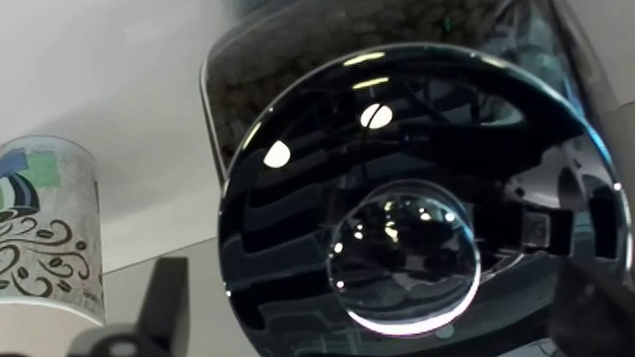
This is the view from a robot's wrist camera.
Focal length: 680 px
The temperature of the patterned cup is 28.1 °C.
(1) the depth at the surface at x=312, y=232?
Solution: Somewhere near 22.0 cm.
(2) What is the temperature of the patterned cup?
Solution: The temperature of the patterned cup is 28.1 °C.
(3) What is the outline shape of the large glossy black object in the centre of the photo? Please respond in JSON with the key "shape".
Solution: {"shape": "round"}
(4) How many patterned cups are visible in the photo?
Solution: One cup.
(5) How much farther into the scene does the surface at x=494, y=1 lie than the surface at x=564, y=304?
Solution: 7.9 cm more distance.
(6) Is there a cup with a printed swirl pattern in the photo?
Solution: Yes, there is.
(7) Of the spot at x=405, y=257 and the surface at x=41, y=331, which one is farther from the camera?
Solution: The surface at x=41, y=331 is the farther one.
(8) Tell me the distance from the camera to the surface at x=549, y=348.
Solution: Depth: 21.3 cm.
